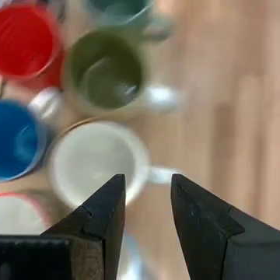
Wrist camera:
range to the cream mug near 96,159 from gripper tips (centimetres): 22.6
